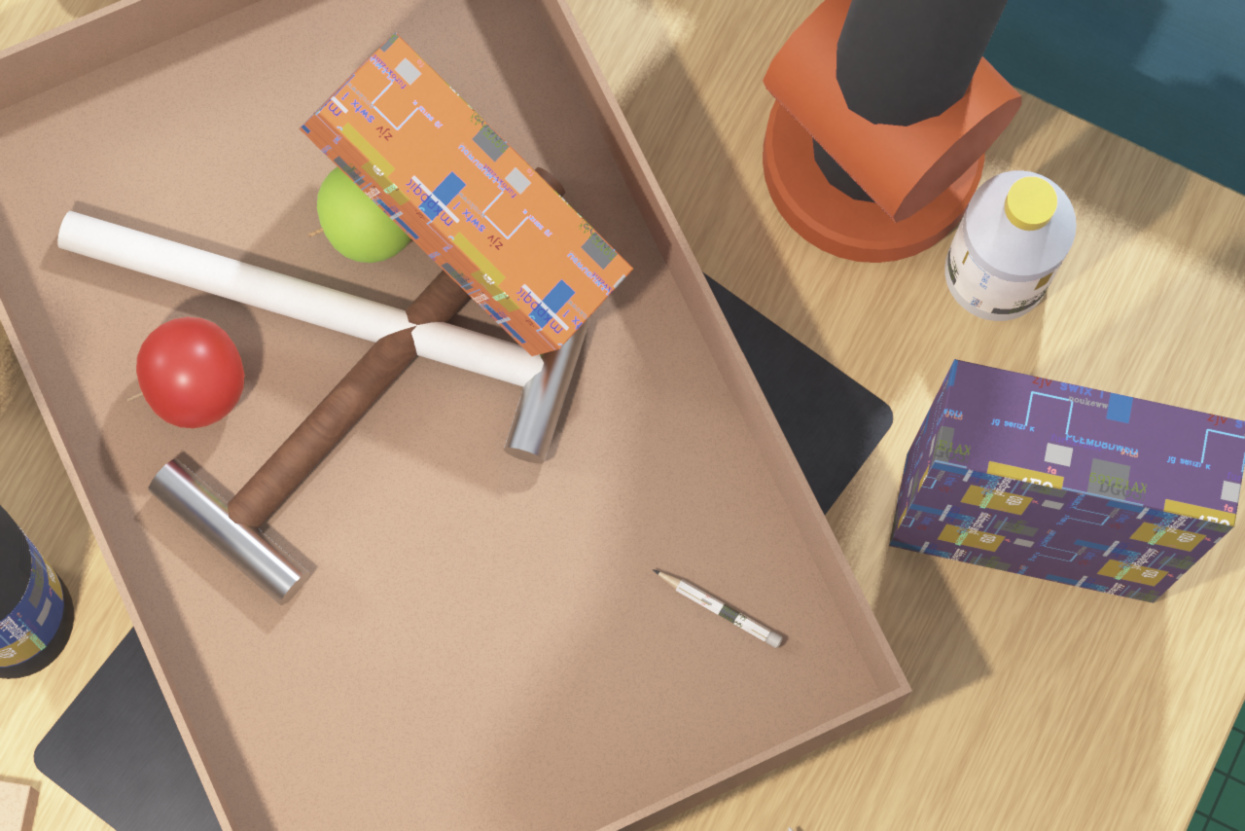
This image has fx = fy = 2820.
How far back from the lens is the box at (x=466, y=198)?
(A) 0.85 m
(B) 1.68 m
(C) 1.20 m
Answer: B
Report the depth value at the bottle at (x=1010, y=245).
(A) 1.70 m
(B) 0.44 m
(C) 3.36 m
(D) 0.86 m
Answer: A
Could you estimate how far the hammer at (x=346, y=318) is from the camera?
(A) 1.77 m
(B) 1.24 m
(C) 2.53 m
Answer: A
i need the depth for the spot at (x=1184, y=83)
(A) 7.42 m
(B) 1.92 m
(C) 3.77 m
Answer: B
How far is the spot at (x=901, y=713) from where the picture was taken?
(A) 0.29 m
(B) 1.74 m
(C) 0.96 m
(D) 0.53 m
Answer: B
Estimate the distance between the camera and the spot at (x=356, y=442).
(A) 2.75 m
(B) 1.77 m
Answer: B
Is it the spot at (x=998, y=53) or the spot at (x=987, y=772) that's closer to the camera?
(A) the spot at (x=987, y=772)
(B) the spot at (x=998, y=53)
Answer: A
